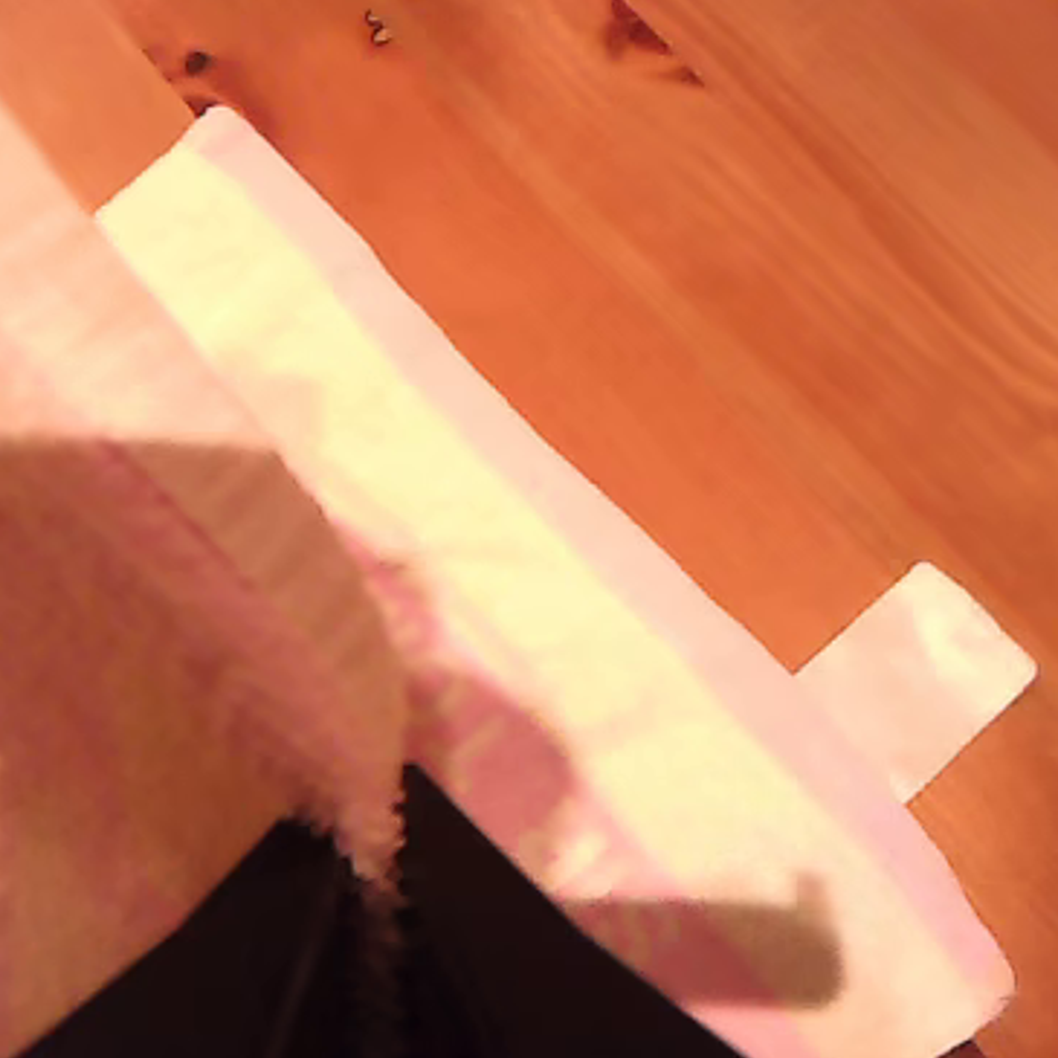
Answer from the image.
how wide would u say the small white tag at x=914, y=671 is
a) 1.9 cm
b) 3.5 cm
b
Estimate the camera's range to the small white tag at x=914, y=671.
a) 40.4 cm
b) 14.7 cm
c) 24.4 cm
c
